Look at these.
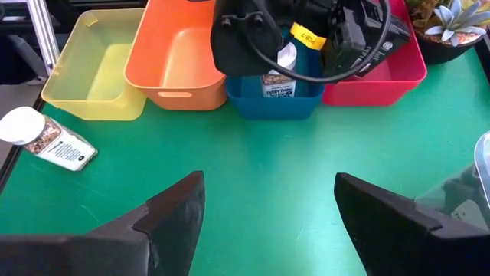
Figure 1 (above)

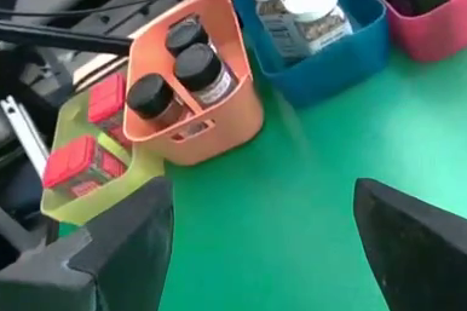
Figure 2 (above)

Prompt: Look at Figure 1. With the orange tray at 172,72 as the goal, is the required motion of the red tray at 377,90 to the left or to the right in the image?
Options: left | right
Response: left

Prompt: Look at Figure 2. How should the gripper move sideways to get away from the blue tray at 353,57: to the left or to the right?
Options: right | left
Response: left

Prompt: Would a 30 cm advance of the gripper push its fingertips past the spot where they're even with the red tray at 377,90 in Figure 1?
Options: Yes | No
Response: Yes

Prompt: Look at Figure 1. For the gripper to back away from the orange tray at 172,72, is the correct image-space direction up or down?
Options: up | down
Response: down

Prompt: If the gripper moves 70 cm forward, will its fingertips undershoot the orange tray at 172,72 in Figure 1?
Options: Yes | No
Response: No

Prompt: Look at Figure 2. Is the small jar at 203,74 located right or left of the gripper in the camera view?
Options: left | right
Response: left

